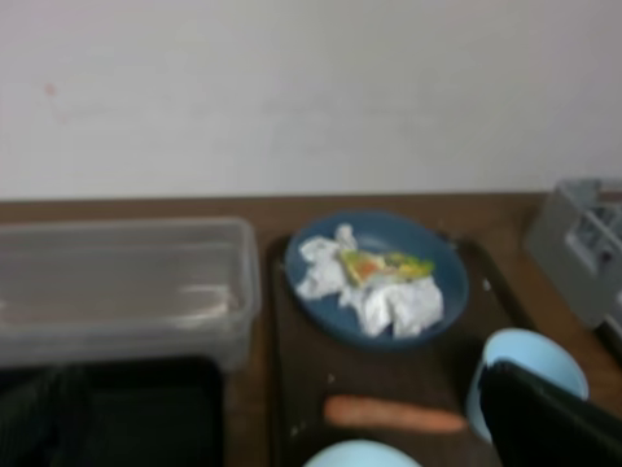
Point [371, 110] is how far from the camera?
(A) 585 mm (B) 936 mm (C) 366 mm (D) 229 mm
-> (A)
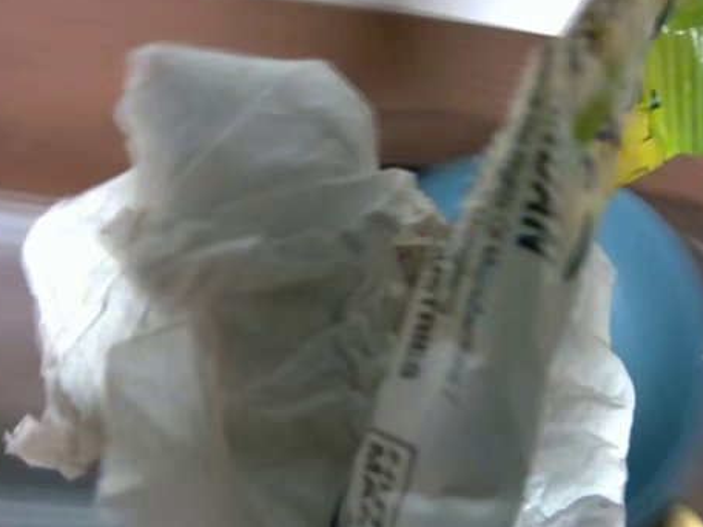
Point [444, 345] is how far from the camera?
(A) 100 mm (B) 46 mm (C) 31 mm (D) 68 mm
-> (D)
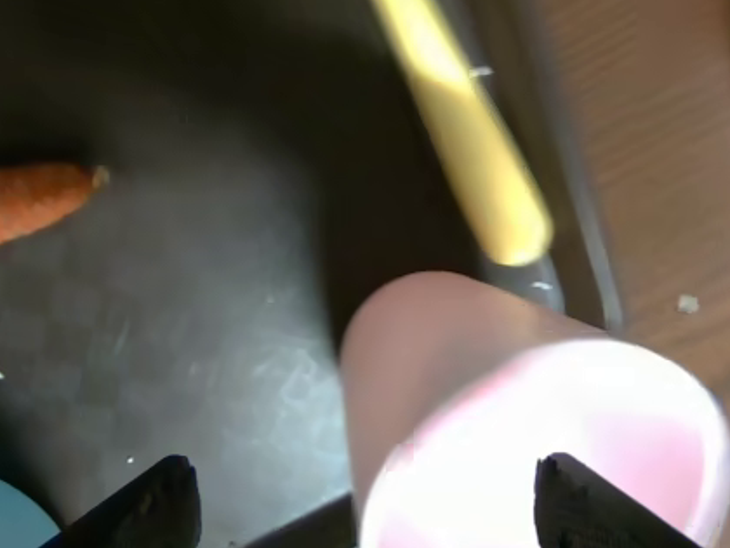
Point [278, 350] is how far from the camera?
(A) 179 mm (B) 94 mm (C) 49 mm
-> (A)
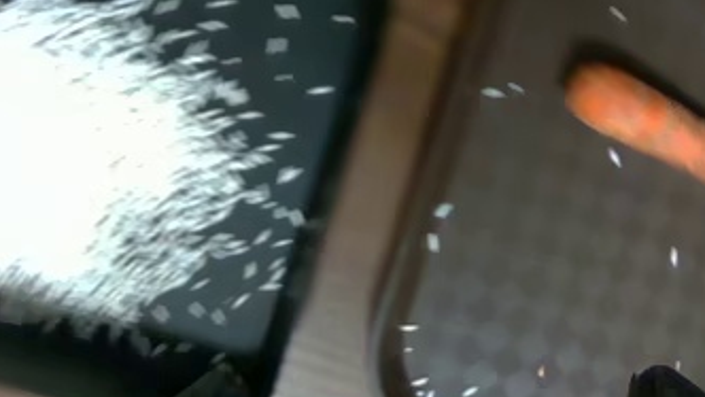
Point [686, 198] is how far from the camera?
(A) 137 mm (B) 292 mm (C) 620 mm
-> (B)
